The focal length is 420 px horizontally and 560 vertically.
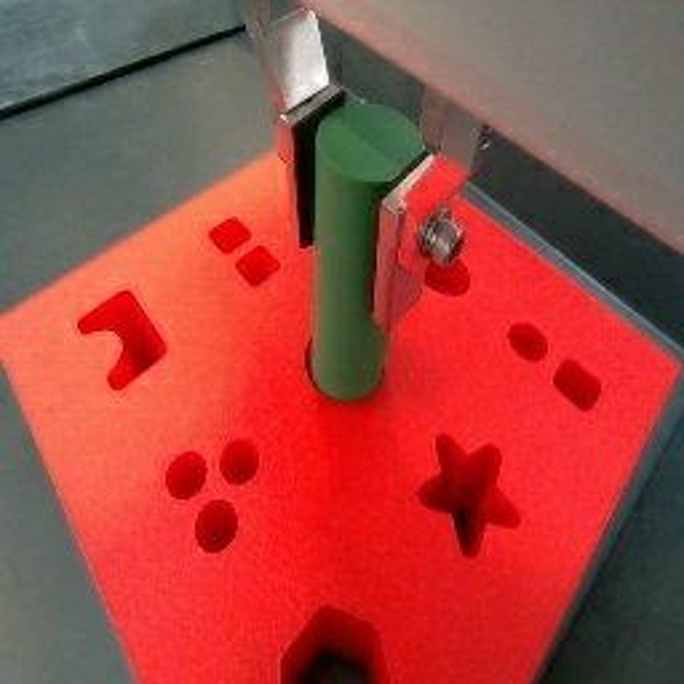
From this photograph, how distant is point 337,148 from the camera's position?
12.2 centimetres

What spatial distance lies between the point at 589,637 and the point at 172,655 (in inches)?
6.36

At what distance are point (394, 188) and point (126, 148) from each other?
317 mm

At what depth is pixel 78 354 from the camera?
183mm

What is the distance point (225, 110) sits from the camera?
1.266 feet

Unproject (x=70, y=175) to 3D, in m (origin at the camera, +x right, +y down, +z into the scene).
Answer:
(-0.211, -0.100, 0.331)

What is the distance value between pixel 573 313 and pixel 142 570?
0.682ft

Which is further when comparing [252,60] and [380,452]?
[252,60]

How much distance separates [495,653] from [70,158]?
1.281 feet

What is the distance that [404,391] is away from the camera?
7.12 inches

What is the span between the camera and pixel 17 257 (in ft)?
0.93

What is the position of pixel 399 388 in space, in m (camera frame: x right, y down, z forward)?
(0.028, 0.015, 0.181)

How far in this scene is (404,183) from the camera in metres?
0.11

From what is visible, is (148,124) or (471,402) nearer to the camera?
(471,402)

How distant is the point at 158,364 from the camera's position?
7.16 inches

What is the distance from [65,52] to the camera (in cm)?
38.6

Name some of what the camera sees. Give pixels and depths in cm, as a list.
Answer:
- star [468,484]: 17.8 cm

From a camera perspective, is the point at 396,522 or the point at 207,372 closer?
the point at 396,522
